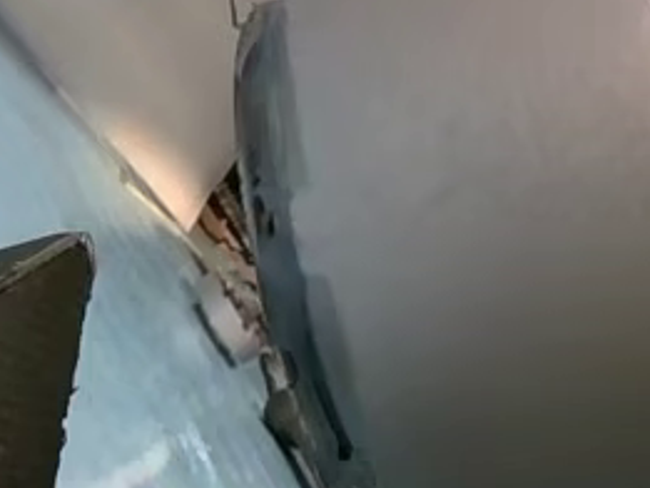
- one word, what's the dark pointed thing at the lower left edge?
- Gripper
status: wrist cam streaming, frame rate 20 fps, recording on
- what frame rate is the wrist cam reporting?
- 20 fps
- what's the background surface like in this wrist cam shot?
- It's a pale blue, slightly streaky surface.
- camera to the point at <509, 282> distance pls
Tell me briefly.
- The point at <509, 282> sits about 7.4 cm away.
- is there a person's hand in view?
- No, no hand visible.
